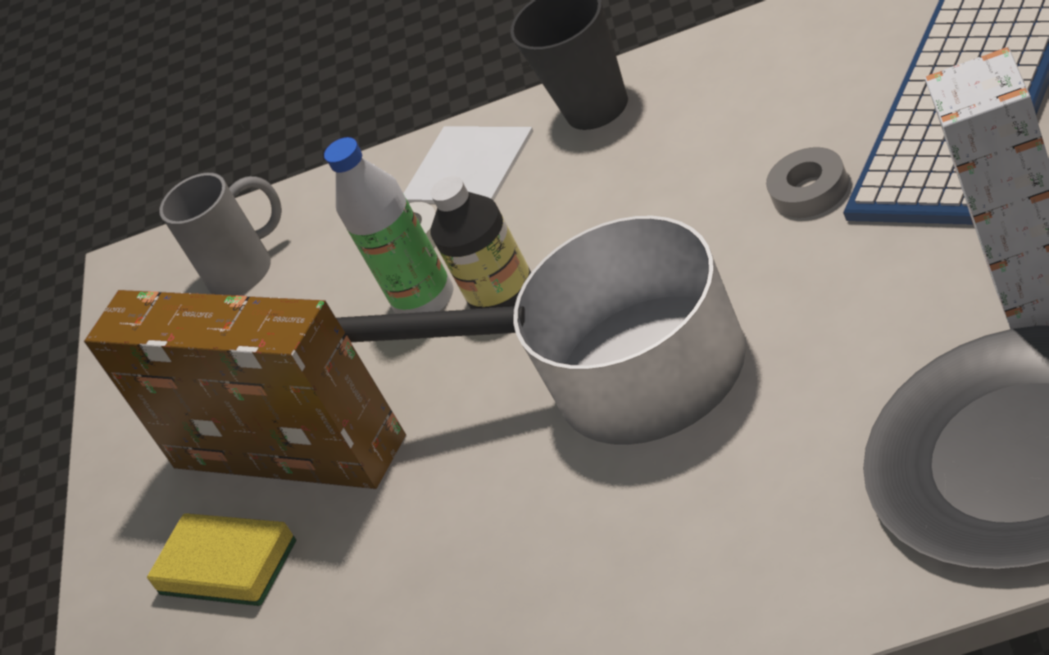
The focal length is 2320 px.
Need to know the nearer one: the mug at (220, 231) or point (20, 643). The mug at (220, 231).
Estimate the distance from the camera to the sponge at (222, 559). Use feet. 6.3 feet.
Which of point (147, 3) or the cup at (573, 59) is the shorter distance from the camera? The cup at (573, 59).
